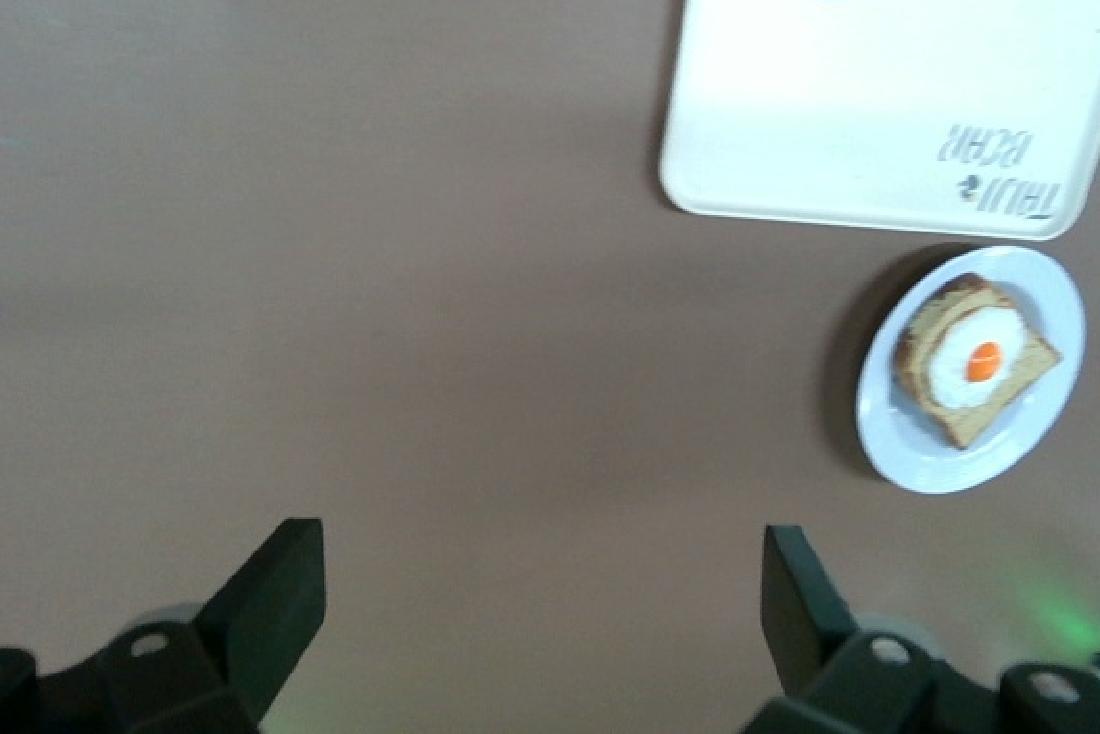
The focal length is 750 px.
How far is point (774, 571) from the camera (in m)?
0.14
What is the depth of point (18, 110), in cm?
39.8
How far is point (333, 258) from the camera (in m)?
0.47
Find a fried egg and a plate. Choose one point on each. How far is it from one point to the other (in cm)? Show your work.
Fried egg: at (980, 348), depth ≈ 57.2 cm
Plate: at (907, 446), depth ≈ 61.8 cm
Offset across the image ≈ 9.3 cm
Depth offset = 61.8 - 57.2 = 4.6 cm
Total distance = √(offset across the image² + depth offset²) = √(9.3² + 4.6²) = 10.4 cm
